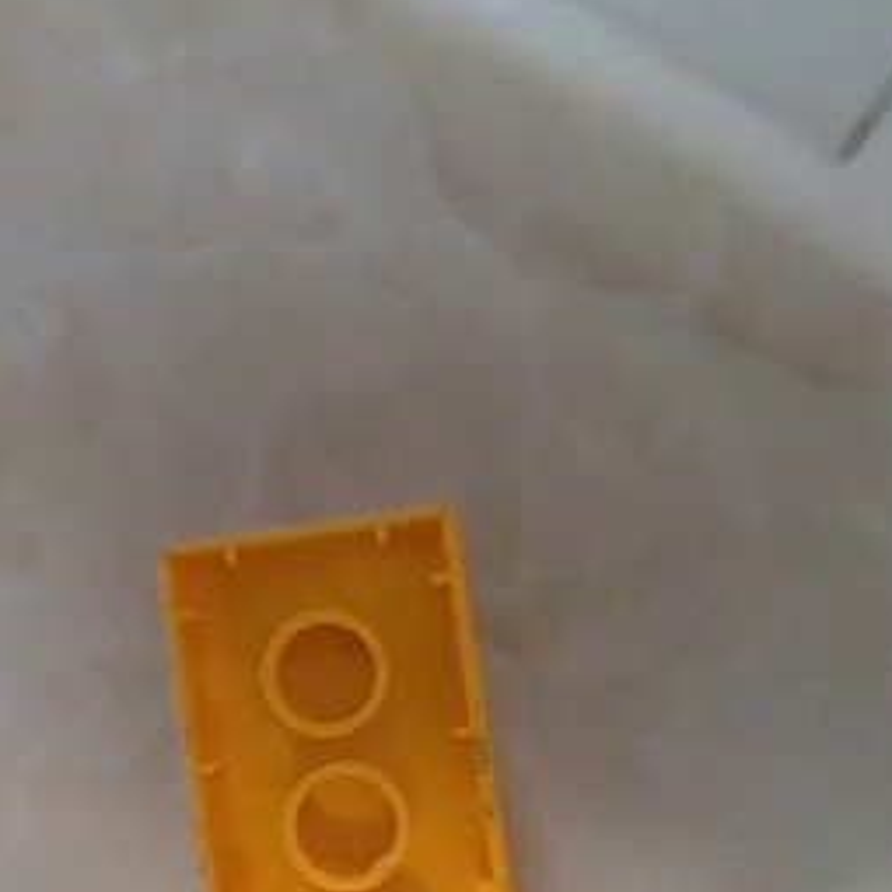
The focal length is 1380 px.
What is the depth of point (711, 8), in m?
0.12
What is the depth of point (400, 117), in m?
0.16
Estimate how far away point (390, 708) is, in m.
0.14
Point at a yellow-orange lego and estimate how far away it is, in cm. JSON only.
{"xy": [320, 638], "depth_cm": 14.6}
